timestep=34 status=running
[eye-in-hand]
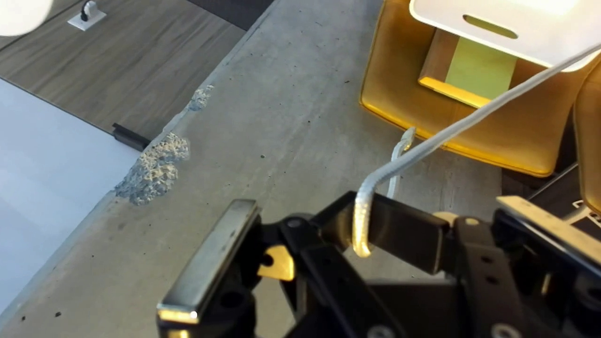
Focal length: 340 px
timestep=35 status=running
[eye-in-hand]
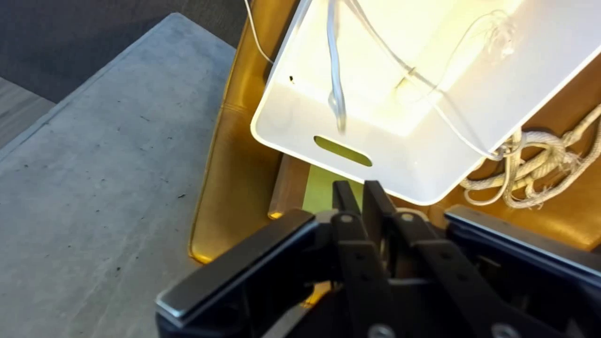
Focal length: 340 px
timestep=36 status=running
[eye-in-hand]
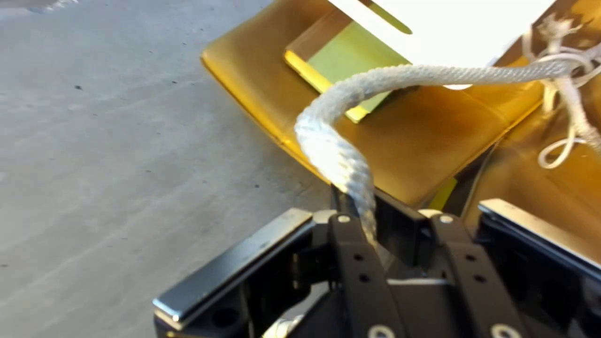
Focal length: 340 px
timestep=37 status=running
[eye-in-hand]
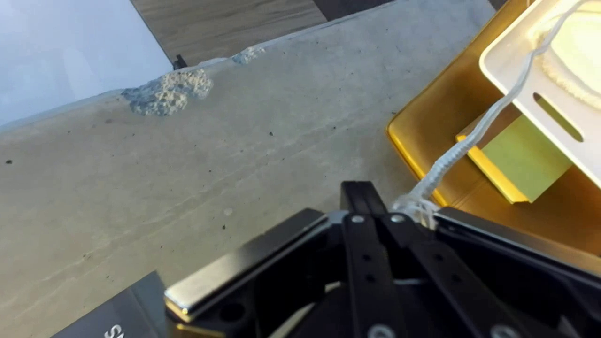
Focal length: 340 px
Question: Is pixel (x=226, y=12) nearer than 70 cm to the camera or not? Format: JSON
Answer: {"value": false}

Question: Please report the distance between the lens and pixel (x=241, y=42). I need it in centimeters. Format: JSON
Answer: {"value_cm": 155.0}

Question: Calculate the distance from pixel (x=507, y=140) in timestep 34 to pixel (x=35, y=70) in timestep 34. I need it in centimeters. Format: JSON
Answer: {"value_cm": 163.1}

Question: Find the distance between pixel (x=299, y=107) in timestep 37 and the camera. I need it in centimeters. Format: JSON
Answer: {"value_cm": 72.5}

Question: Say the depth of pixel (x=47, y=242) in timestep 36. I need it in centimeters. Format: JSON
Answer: {"value_cm": 42.9}

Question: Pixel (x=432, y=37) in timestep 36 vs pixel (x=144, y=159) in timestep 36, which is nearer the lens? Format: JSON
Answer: {"value": "pixel (x=432, y=37) in timestep 36"}

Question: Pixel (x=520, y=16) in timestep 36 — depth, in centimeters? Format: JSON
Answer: {"value_cm": 33.5}

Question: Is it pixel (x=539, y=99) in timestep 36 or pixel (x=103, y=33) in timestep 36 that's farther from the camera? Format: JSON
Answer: {"value": "pixel (x=103, y=33) in timestep 36"}

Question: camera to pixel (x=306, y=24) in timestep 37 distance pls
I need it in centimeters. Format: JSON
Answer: {"value_cm": 173.0}

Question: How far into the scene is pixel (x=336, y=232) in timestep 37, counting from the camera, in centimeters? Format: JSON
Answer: {"value_cm": 12.4}

